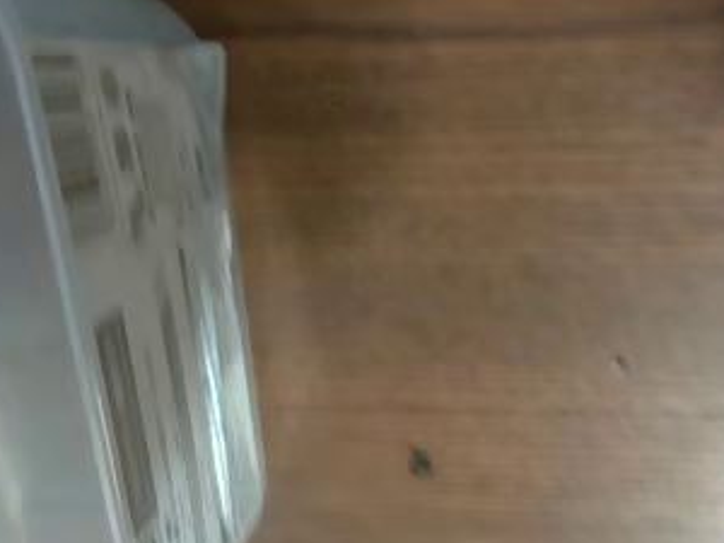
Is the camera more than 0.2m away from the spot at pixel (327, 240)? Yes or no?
No.
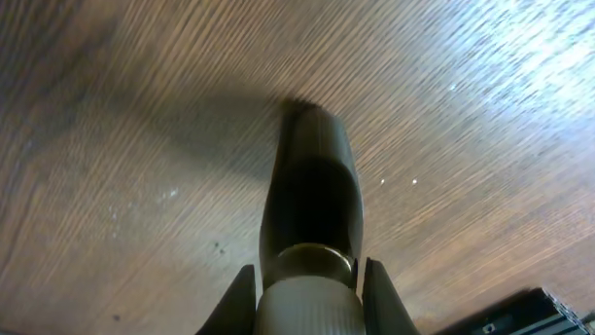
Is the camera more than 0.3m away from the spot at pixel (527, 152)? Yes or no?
No.
